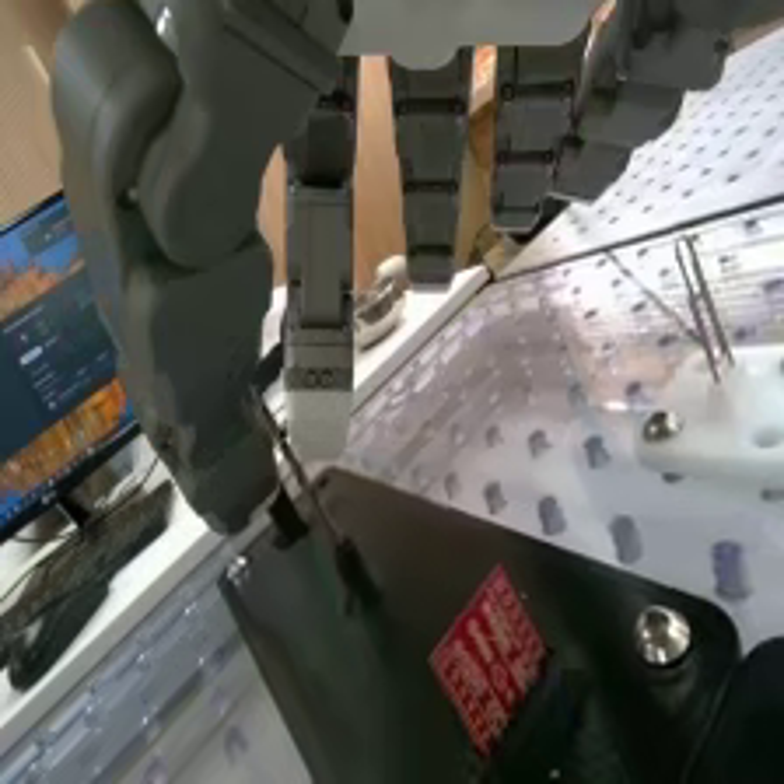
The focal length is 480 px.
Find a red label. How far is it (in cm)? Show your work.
Location: (491, 656)
Edges: (453, 630), (528, 687)
Span in the image = √((528 - 453)² + (687 - 630)²) = 94 px
Real span ≈ 1.8 cm
Distance from the camera = focal length × real span / span in the image = 480 × 1.8 / 94 = 9.2 cm
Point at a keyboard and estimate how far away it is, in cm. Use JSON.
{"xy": [43, 635], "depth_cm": 49.0}
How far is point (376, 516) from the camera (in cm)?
18.3
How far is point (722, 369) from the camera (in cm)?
12.8
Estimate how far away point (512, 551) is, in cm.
12.8
